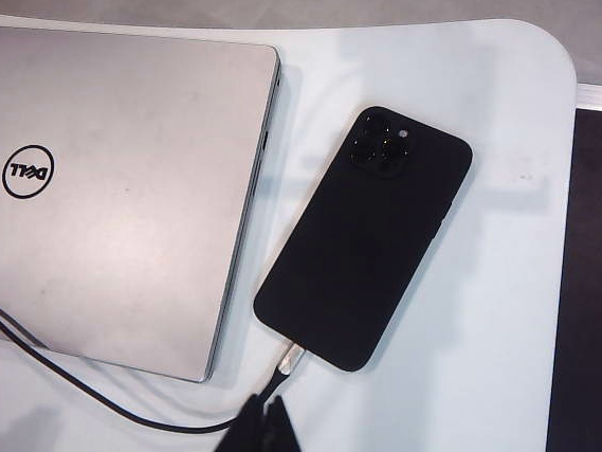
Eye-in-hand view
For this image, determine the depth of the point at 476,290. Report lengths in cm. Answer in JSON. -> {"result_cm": 28.8}
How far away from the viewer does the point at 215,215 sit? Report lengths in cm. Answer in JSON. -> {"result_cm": 31.2}
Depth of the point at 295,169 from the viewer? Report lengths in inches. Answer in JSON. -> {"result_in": 13.0}
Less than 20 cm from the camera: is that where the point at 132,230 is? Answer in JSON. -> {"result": false}
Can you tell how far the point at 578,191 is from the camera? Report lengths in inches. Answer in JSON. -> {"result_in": 12.8}
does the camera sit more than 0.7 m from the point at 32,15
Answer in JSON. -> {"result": true}
